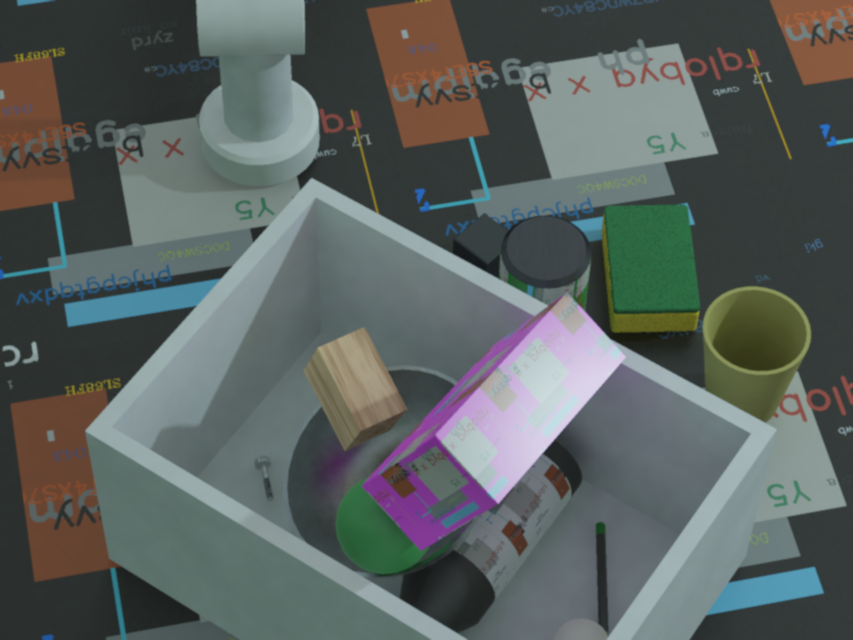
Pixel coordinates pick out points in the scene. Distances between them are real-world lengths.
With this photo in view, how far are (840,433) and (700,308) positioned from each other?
150mm

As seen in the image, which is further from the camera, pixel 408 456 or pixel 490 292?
pixel 490 292

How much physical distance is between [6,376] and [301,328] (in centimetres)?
22.8

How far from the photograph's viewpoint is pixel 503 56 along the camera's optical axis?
2.018 metres

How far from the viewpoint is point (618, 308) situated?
1831 mm

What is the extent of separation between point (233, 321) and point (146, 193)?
274 millimetres

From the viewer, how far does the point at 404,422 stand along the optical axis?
171.6cm

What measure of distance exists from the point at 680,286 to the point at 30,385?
50.0 cm

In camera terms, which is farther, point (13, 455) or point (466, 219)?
point (466, 219)

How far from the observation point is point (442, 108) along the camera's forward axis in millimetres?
1985

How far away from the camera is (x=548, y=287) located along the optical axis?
5.687ft

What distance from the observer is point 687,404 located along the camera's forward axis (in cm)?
162.2

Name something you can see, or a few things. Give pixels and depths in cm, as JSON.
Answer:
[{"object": "block", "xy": [354, 388], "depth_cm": 164.1}, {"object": "bolt", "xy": [263, 467], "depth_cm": 176.8}]

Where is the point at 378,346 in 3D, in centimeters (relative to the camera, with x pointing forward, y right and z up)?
(181.2, -3.6, -2.0)

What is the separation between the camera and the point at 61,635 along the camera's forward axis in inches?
66.85

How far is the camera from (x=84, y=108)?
6.492ft

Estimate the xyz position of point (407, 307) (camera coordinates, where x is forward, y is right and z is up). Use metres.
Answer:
(1.746, -0.014, 0.009)

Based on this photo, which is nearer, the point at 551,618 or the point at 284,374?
the point at 551,618
